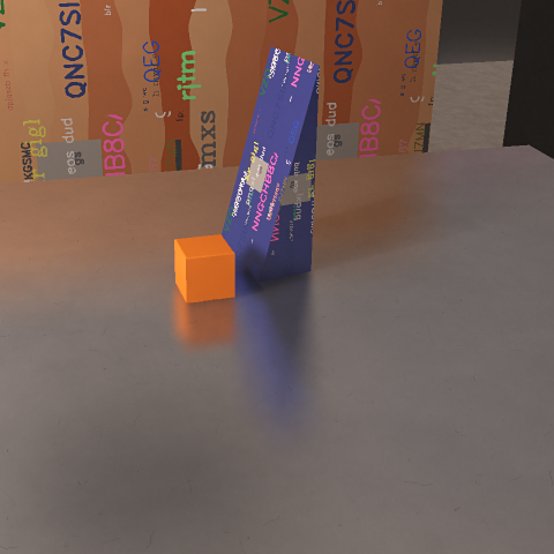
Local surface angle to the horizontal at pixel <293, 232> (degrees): 90
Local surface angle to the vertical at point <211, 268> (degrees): 0
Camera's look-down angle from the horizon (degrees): 25
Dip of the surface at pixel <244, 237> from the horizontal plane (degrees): 74
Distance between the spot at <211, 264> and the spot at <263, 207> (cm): 7.3
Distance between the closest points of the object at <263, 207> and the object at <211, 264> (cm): 2.2
